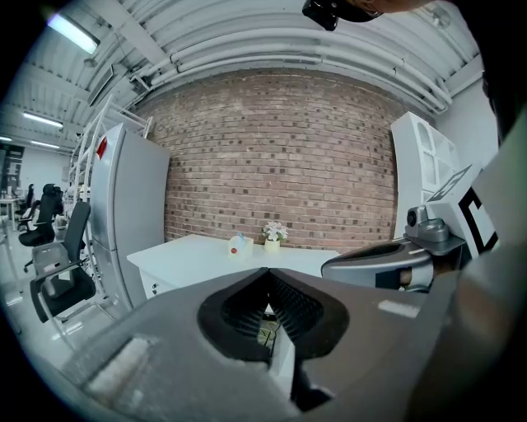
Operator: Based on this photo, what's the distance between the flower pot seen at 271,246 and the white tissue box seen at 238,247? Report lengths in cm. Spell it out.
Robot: Twenty-four centimetres.
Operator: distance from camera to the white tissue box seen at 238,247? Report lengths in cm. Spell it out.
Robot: Sixty-three centimetres.
